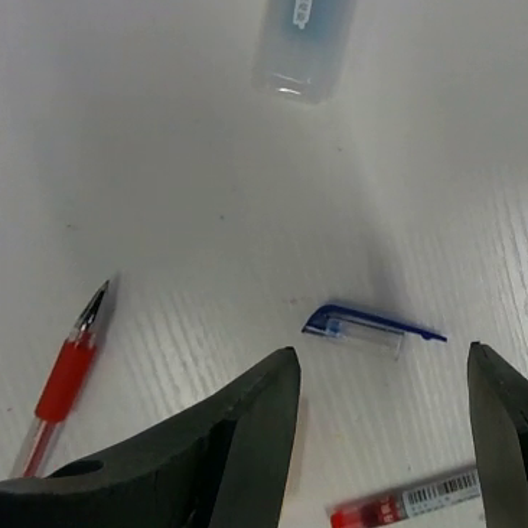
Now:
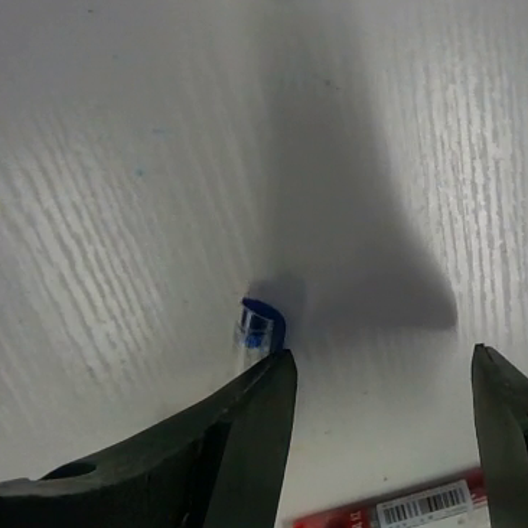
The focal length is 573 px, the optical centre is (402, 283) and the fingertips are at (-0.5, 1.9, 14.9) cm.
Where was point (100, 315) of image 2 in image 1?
[193, 321]
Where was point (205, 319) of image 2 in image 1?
[264, 323]
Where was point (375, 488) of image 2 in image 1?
[402, 474]
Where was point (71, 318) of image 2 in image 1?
[174, 323]
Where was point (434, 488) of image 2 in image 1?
[452, 475]
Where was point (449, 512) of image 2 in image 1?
[463, 495]
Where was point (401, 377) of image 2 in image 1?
[415, 371]
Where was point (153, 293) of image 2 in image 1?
[229, 304]
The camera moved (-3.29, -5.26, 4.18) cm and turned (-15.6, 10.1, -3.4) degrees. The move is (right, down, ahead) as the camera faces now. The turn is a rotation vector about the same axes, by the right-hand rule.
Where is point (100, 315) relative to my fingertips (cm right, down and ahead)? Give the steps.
Same point in image 1: (193, 321)
Lens distortion: small
With the camera's turn undone = (193, 321) rotated by (15.6, -10.1, 3.4) degrees = (65, 142)
Shift in y = 142 − 315 = -173 px
Pixels from centre = 142 − 283 = -141 px
Depth = (focal length × move down − pixels from centre × move ahead) / shift = (573 × (-5.26) − (-141) × 4.18) / (-173) = (-3013.98 − (-589.38)) / (-173) = -2424.6 / (-173) = 14.0 cm
Right of the camera = (x − centre x) × depth / focal length = (100 − 402) × 14.0 / 573 = -7.4 cm
Down from the camera = (y − centre y) × depth / focal length = (315 − 283) × 14.0 / 573 = 0.8 cm
Offset = (right, down, depth) − fingertips = (-7.4, 0.8, 14.0) − (-0.5, 1.9, 14.9) = (-6.9, -1.1, -0.9) cm
If I closed now, would that point be between the fingertips? no
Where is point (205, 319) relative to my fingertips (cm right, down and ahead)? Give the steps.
Same point in image 1: (264, 323)
Lens distortion: small
With the camera's turn undone = (264, 323) rotated by (15.6, -10.1, 3.4) degrees = (149, 150)
Shift in y = 150 − 319 = -169 px
Pixels from centre = 150 − 283 = -133 px
Depth = (focal length × move down − pixels from centre × move ahead) / shift = (573 × (-5.26) − (-133) × 4.18) / (-169) = (-3013.98 − (-555.94)) / (-169) = -2458.04 / (-169) = 14.5 cm
Right of the camera = (x − centre x) × depth / focal length = (205 − 402) × 14.5 / 573 = -5.0 cm
Down from the camera = (y − centre y) × depth / focal length = (319 − 283) × 14.5 / 573 = 0.9 cm
Offset = (right, down, depth) − fingertips = (-5.0, 0.9, 14.5) − (-0.5, 1.9, 14.9) = (-4.5, -1.0, -0.4) cm
If I closed now, would that point be between the fingertips? maybe
